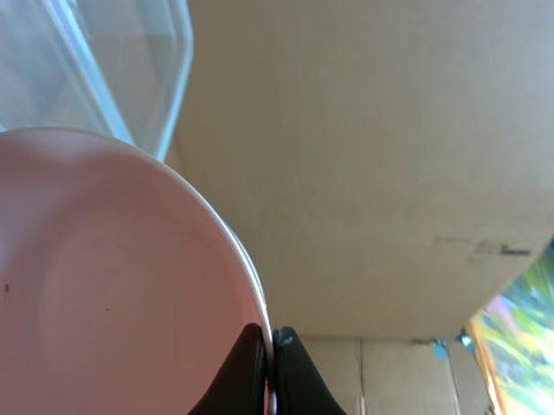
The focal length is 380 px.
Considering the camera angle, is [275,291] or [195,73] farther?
[275,291]

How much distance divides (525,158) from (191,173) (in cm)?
59.1

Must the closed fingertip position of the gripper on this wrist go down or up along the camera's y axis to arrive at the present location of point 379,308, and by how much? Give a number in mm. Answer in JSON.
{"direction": "down", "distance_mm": 267}

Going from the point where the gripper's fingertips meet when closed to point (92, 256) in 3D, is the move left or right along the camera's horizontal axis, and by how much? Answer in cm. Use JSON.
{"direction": "left", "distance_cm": 6.9}

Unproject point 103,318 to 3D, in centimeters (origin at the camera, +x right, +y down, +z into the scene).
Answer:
(-6.6, 4.3, 14.1)

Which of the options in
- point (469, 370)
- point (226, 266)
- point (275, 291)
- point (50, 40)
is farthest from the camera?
point (469, 370)

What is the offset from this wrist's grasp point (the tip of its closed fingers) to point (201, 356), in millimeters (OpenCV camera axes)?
(-23, 16, 30)

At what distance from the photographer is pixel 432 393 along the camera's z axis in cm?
121.4

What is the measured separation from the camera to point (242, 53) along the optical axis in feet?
1.695

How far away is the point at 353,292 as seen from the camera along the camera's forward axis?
1047mm

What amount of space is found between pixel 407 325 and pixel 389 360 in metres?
0.151

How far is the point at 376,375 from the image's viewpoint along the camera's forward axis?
4.064 feet

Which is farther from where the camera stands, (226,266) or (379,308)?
(379,308)

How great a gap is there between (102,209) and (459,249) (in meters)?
0.879

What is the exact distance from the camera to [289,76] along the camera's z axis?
54.3 centimetres

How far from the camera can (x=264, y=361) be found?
0.078 metres

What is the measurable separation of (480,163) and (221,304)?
2.163ft

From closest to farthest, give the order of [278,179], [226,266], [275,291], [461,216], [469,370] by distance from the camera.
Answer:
[226,266] → [278,179] → [461,216] → [275,291] → [469,370]

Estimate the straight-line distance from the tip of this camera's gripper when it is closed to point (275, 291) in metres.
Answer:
0.990

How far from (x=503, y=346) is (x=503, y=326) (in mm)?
70

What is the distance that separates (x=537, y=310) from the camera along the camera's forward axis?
1.376 metres

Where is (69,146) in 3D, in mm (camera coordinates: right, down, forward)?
(-69, -20, 123)

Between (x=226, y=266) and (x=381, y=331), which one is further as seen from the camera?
(x=381, y=331)

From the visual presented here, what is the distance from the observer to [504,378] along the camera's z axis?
124.9 cm

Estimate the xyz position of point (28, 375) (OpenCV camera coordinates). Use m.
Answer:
(-0.096, 0.065, 0.142)

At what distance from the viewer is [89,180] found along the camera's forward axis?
13.6 cm

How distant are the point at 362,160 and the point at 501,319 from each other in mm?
1063
